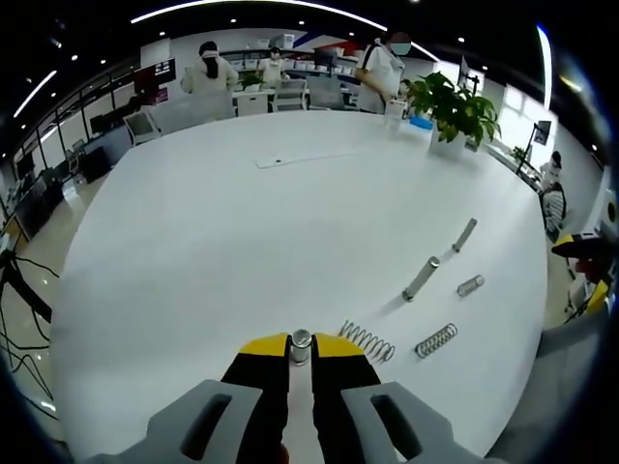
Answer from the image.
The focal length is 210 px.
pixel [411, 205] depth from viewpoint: 12 inches.
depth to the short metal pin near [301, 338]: 4 inches.
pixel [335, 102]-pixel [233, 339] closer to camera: Pixel [233, 339].
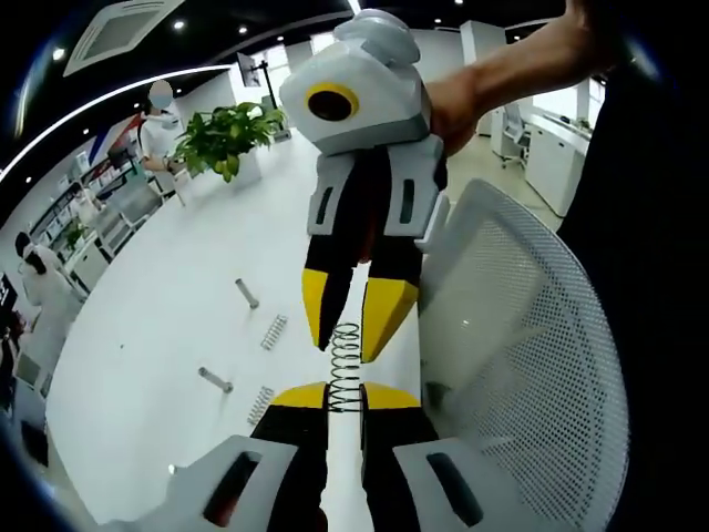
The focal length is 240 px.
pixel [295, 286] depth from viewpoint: 14 inches.
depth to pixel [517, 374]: 6 inches.
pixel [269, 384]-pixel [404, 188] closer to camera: Pixel [404, 188].
